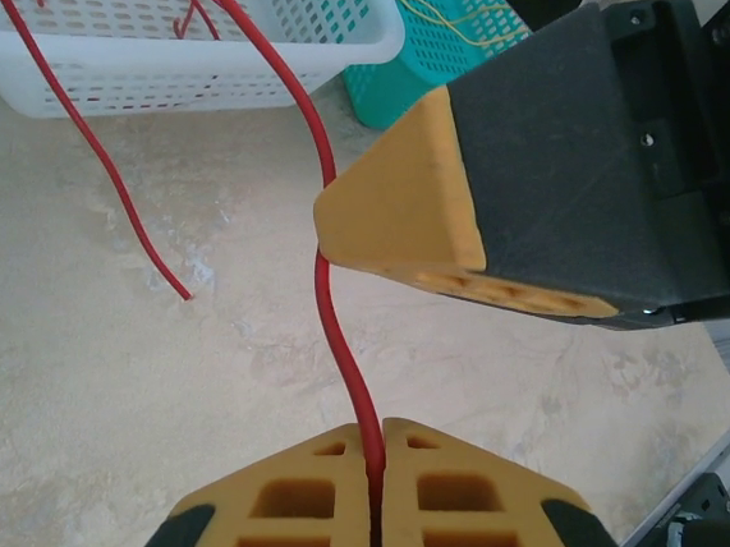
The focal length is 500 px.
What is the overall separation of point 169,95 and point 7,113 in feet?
0.311

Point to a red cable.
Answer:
(339, 343)

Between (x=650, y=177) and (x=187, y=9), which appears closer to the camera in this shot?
(x=650, y=177)

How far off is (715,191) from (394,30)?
275mm

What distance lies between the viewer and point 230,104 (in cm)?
34.5

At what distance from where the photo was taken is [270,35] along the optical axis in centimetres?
40.2

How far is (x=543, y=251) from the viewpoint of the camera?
0.281 ft

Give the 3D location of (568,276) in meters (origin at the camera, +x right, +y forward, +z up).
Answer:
(0.035, 0.085, -0.001)

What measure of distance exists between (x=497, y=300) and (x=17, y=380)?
0.252m

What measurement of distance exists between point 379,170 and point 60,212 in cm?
26.1

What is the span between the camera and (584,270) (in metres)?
0.085

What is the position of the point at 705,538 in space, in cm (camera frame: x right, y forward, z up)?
(27.8, 40.6, -21.7)

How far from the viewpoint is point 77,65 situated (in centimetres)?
21.7

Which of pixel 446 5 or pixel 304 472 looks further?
pixel 446 5

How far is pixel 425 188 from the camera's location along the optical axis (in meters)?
0.091

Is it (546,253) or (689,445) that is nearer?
(546,253)

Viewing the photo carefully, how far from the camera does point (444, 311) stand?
16.00 inches

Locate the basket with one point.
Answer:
(159, 79)

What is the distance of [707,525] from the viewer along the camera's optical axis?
412 mm
